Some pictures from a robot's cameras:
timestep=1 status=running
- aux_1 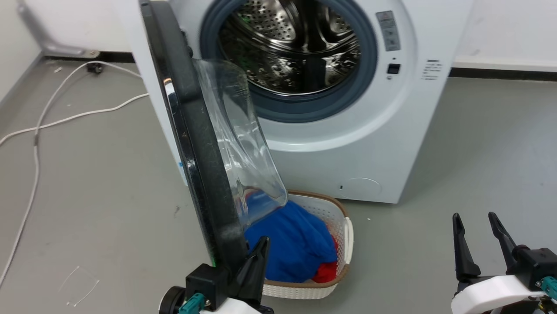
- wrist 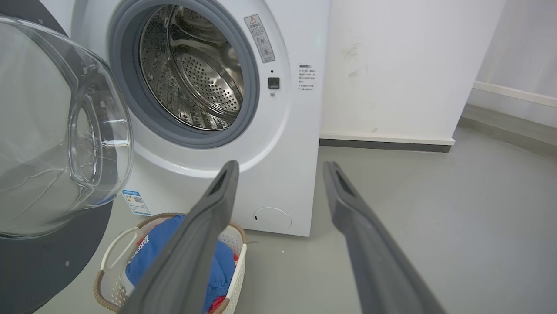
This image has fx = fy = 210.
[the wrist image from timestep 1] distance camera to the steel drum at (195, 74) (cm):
82
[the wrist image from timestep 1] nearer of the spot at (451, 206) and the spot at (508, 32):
spot at (451, 206)
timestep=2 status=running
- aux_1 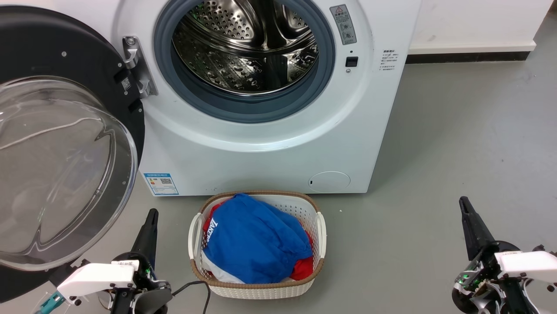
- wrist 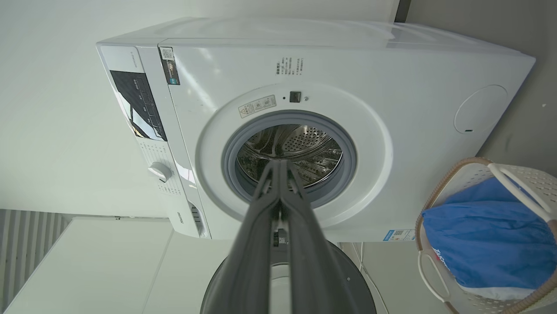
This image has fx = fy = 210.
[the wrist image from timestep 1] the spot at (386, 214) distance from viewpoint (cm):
74
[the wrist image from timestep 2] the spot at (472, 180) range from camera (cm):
44
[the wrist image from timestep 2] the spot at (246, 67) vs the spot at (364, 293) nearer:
spot at (246, 67)
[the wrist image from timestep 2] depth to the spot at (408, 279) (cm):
80
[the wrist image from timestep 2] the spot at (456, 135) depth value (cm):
47
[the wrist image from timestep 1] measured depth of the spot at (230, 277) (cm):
49
